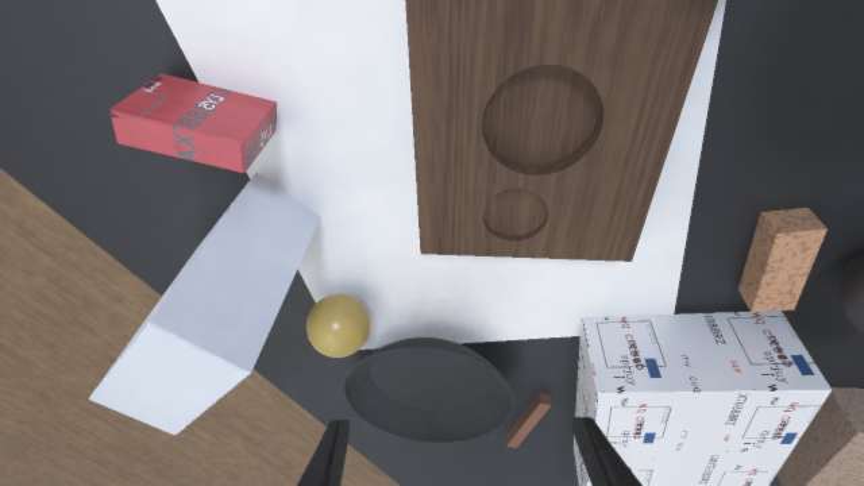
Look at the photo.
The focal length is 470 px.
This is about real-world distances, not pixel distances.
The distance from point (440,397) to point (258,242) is 210mm.
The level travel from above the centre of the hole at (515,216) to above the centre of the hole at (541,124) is 49mm.
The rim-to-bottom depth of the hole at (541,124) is 10mm.
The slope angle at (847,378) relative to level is 0 deg.
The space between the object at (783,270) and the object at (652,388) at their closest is 17mm.
